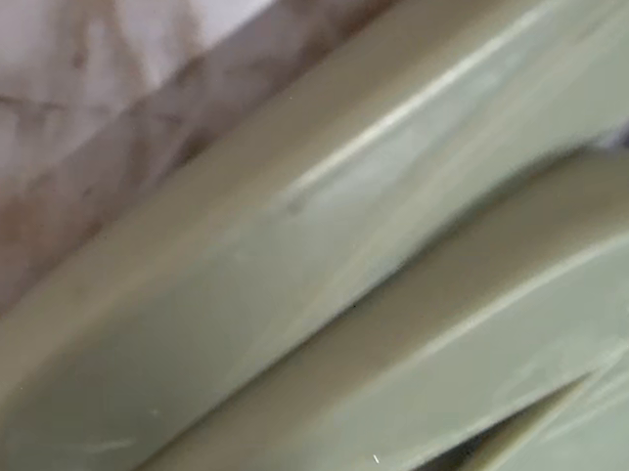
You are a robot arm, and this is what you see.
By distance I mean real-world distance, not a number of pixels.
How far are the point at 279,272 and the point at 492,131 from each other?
2.1cm.
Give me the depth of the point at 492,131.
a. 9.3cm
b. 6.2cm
b. 6.2cm
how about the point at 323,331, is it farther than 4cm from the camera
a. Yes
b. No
a. Yes
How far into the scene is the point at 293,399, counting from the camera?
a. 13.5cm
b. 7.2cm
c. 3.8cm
b. 7.2cm
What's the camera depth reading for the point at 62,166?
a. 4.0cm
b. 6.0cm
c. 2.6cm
b. 6.0cm
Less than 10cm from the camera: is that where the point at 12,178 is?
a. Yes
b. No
a. Yes
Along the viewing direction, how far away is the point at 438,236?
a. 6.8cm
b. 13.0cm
a. 6.8cm
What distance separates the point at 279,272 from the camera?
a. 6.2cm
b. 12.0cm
a. 6.2cm
